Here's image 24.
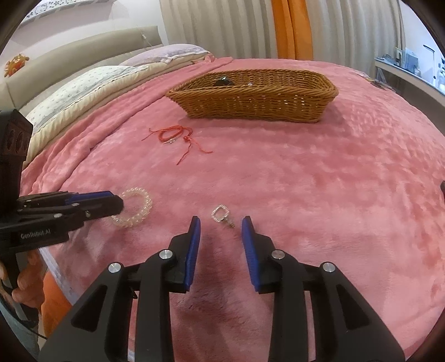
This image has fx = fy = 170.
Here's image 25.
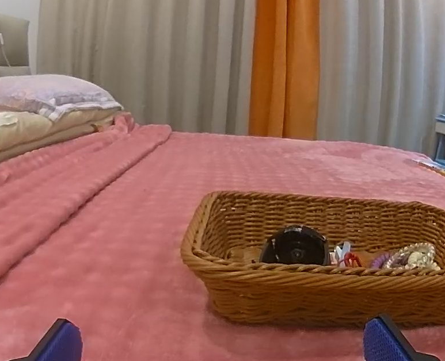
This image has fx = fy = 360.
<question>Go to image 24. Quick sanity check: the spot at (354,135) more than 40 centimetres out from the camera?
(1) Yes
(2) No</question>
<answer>(2)</answer>
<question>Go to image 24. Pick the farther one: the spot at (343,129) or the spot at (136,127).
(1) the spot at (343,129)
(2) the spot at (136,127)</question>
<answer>(2)</answer>
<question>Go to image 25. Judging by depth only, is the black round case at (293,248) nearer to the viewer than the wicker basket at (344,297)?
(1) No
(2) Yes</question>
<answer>(1)</answer>
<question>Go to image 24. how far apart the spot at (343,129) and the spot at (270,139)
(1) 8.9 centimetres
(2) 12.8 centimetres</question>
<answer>(2)</answer>
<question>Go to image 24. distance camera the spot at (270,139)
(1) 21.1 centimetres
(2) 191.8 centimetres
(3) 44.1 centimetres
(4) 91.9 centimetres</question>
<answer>(1)</answer>
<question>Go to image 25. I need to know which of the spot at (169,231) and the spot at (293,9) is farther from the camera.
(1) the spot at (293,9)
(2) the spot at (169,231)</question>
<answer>(1)</answer>
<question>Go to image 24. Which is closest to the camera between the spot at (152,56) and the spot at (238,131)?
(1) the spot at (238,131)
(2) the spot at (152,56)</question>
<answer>(1)</answer>
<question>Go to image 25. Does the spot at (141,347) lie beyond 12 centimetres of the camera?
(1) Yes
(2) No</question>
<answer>(1)</answer>
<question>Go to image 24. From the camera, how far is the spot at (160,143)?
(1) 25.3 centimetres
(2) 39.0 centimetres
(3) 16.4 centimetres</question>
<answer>(1)</answer>
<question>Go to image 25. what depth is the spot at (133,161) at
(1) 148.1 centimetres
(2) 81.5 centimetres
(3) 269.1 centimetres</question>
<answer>(2)</answer>
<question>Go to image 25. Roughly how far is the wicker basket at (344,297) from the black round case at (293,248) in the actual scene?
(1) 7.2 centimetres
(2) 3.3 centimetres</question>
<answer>(1)</answer>
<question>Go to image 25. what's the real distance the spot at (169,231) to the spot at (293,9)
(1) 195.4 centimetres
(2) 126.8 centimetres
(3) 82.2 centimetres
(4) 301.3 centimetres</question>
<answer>(1)</answer>
